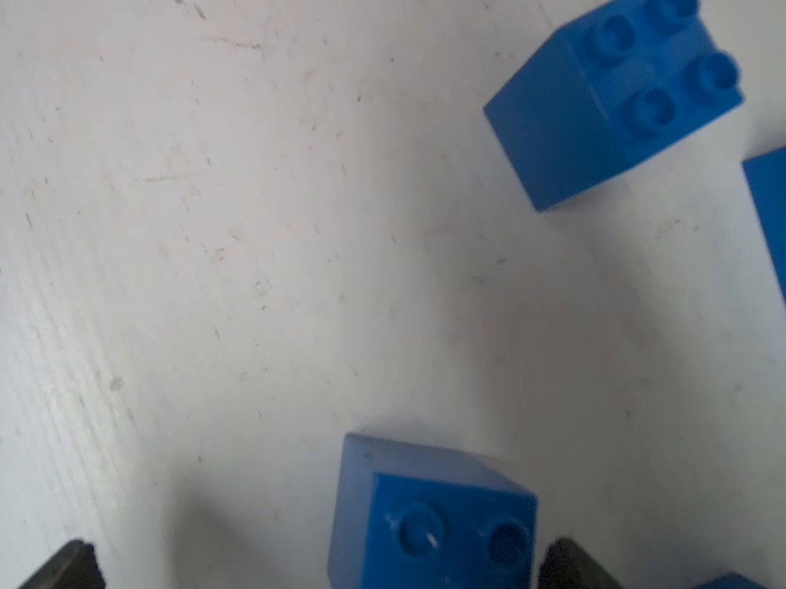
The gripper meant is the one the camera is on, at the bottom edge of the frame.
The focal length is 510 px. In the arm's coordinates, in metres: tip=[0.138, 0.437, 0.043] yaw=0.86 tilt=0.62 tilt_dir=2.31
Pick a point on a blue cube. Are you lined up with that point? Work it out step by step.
Blue cube: pixel (435, 559)
Spot straight below the gripper: (313, 515)
Error right in the picture ≈ 0.019 m
Error up in the picture ≈ 0.004 m
Picture right, in the arm's axes = (cos(yaw), sin(yaw)) = (cos(0.86), sin(0.86)) = (0.652, 0.758)
Picture up, in the arm's axes = (-sin(yaw), cos(yaw)) = (-0.758, 0.652)
Move = error right · picture right + error up · picture up = 0.019 · (0.652, 0.758) + 0.004 · (-0.758, 0.652) = (0.009, 0.017) m
Target = tip + move = (0.138, 0.437) + (0.009, 0.017) = (0.147, 0.454) m
Distance to move = √(0.009² + 0.017²) = 0.019 m
Lined up (within 0.02 m)? 0.019 < 0.02, so yes
